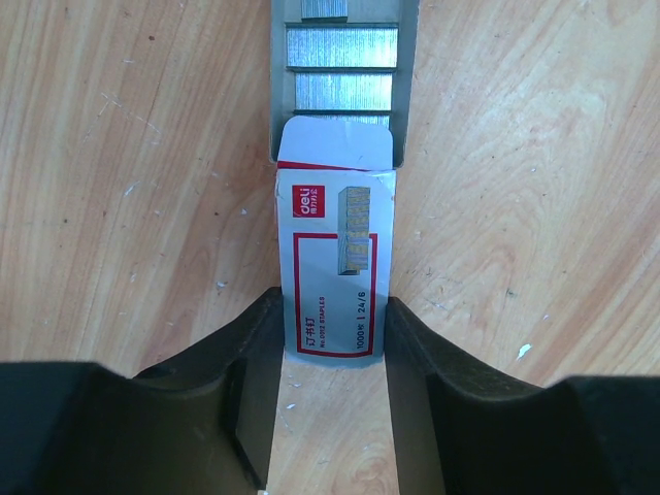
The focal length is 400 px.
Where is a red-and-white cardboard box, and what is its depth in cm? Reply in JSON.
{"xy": [335, 174], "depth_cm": 12.2}
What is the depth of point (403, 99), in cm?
12.8
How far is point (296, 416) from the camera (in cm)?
16.8
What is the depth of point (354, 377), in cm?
16.2
